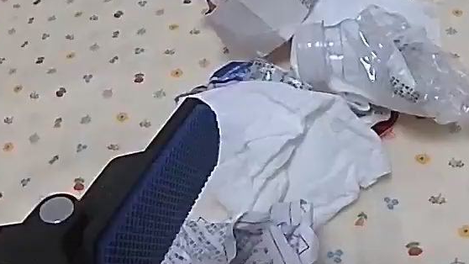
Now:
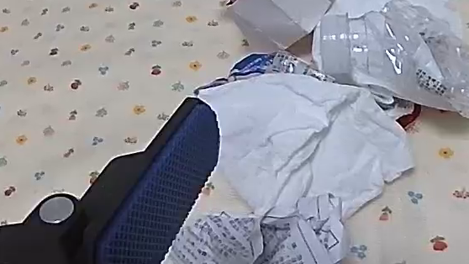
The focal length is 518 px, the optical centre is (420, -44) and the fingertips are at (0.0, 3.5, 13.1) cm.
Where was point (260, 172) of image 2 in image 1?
[238, 178]
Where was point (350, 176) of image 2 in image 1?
[326, 182]
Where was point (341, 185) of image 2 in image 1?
[317, 191]
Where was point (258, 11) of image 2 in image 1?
[237, 19]
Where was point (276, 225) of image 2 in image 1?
[249, 230]
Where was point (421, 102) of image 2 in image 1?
[397, 109]
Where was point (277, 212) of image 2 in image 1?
[250, 218]
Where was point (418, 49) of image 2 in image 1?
[392, 56]
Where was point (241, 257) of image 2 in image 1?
[216, 261]
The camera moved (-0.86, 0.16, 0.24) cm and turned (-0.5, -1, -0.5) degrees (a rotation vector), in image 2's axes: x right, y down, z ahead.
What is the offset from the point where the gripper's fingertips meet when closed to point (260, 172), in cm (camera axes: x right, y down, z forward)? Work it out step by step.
Match in image 1: (238, 178)
Lens distortion: too large to triangulate
Depth by eye ~ 21.1 cm
Right of the camera ~ -7.2 cm
Down from the camera ~ 9.7 cm
Offset = (right, down, depth) - fingertips = (-7.2, 9.7, 21.1) - (0.0, 3.5, 13.1) = (-7.2, 6.2, 8.0) cm
If I closed now, would that point be between the fingertips? no
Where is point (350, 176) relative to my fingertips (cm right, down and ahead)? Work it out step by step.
Match in image 1: (326, 182)
Lens distortion: too large to triangulate
Depth by eye ~ 22.2 cm
Right of the camera ~ -3.2 cm
Down from the camera ~ 10.2 cm
Offset = (right, down, depth) - fingertips = (-3.2, 10.2, 22.2) - (0.0, 3.5, 13.1) = (-3.2, 6.7, 9.1) cm
If I closed now, would that point be between the fingertips? no
